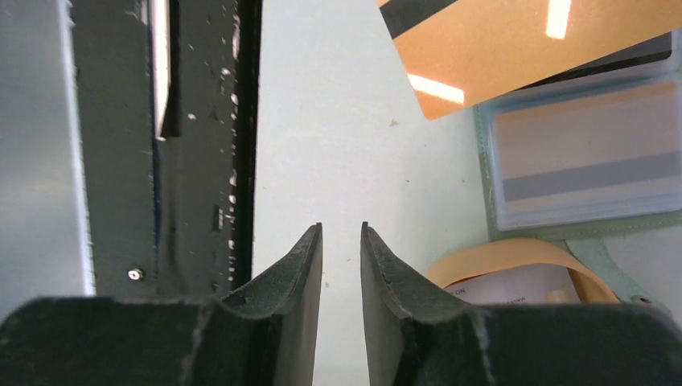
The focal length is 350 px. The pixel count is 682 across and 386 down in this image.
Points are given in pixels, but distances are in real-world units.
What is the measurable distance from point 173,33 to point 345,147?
0.132 metres

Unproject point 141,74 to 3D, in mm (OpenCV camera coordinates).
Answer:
(-134, -79, 228)

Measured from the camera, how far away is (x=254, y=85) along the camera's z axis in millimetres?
221

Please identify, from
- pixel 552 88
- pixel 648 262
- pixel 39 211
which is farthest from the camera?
pixel 39 211

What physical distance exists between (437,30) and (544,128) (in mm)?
98

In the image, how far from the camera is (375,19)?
20.0 centimetres

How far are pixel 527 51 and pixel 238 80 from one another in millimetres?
168

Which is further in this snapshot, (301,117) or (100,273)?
(100,273)

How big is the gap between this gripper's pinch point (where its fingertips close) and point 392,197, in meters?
0.079

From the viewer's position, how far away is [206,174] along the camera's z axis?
23.8 centimetres

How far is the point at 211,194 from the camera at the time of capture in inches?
9.46

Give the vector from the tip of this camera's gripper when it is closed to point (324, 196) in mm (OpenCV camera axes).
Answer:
(-11, -15, 79)

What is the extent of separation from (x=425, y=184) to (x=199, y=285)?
180mm

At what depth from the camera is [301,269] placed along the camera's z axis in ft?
0.311

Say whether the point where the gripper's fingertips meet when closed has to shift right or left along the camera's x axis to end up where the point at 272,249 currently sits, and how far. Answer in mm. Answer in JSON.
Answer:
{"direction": "left", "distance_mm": 49}

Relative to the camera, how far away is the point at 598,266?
7.92 inches

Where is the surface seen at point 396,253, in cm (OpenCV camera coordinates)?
(3.4, 4.0, 22.8)

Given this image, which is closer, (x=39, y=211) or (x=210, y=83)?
(x=210, y=83)

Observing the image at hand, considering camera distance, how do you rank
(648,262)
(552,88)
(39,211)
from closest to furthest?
(552,88) → (648,262) → (39,211)

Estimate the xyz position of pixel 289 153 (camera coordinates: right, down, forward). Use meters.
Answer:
(-0.035, -0.026, 0.227)

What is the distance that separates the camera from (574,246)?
20.1cm

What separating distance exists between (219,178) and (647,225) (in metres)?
0.264

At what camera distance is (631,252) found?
0.201 m

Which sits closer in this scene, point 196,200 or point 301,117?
point 301,117

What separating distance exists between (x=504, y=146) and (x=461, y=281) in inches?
3.44

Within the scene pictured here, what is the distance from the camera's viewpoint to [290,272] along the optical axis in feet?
0.307

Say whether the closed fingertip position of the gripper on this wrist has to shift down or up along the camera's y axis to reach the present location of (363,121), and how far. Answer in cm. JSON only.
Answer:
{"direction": "up", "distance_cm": 6.1}
